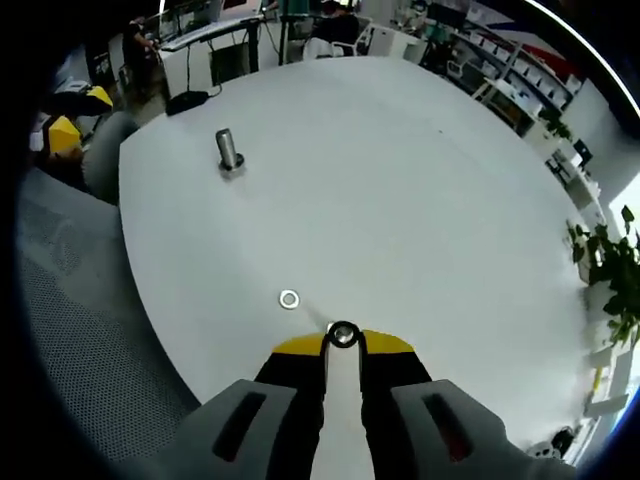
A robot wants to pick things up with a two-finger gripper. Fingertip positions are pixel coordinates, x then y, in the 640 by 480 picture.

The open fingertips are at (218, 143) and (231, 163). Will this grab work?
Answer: Yes

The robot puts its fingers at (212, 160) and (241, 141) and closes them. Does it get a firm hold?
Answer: Yes

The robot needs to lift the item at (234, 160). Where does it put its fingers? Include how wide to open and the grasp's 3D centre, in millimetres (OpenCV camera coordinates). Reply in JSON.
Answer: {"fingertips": [[212, 159], [243, 144]], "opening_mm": 43, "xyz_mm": [-129, -106, 219]}

